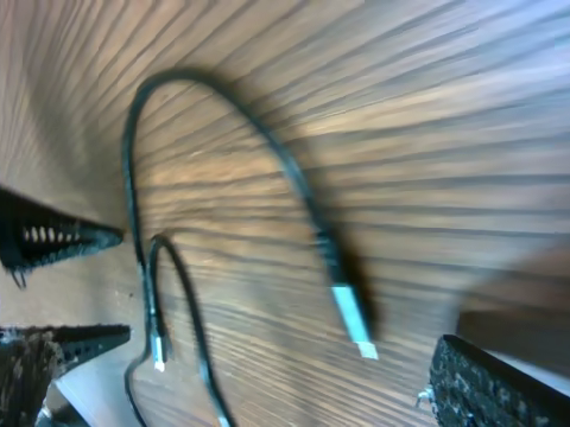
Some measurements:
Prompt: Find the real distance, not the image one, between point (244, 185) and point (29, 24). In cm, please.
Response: About 19.5 centimeters, straight-line.

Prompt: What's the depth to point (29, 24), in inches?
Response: Maybe 8.7 inches.

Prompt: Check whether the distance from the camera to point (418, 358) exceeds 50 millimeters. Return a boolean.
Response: True

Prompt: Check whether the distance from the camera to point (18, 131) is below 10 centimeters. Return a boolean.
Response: False

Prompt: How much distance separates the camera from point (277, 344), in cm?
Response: It's 16.8 centimeters away.

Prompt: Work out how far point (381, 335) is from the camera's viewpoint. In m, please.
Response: 0.124 meters from the camera.

